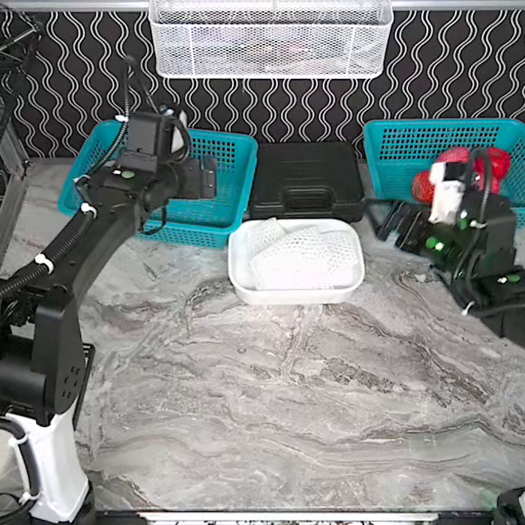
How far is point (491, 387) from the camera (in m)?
0.908
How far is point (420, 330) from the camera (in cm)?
97.3
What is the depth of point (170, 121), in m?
0.742
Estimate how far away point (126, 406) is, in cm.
88.7
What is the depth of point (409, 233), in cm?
76.3
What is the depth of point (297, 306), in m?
1.000
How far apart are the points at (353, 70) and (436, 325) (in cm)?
47.4
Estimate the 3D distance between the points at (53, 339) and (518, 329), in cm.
49.1
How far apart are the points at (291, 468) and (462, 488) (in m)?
0.255
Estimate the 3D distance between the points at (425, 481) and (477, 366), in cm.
22.2
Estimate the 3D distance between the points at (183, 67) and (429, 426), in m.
0.708
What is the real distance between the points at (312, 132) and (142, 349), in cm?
59.5
